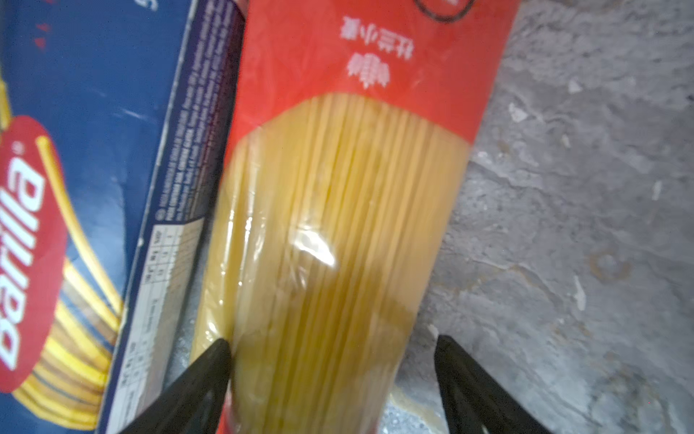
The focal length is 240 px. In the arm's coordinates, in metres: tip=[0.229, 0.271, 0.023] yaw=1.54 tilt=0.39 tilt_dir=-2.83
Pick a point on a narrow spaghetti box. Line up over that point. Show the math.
Narrow spaghetti box: pixel (119, 74)
Going straight down, the gripper lands at: (327, 351)
Gap right in the picture ≈ -0.051 m
Gap up in the picture ≈ 0.087 m
Picture right, in the arm's axes = (cos(yaw), sin(yaw)) = (cos(1.54), sin(1.54)) = (0.031, 1.000)
Picture up, in the arm's axes = (-sin(yaw), cos(yaw)) = (-1.000, 0.031)
Move = gap right × picture right + gap up × picture up = -0.051 × (0.031, 1.000) + 0.087 × (-1.000, 0.031) = (-0.089, -0.048) m
Goal = tip + move = (0.229, 0.271) + (-0.089, -0.048) = (0.140, 0.223) m
Distance to move = √((-0.089)² + (-0.048)²) = 0.101 m
Lined up before moving (within 0.02 m)? 0.101 ≥ 0.02, so no
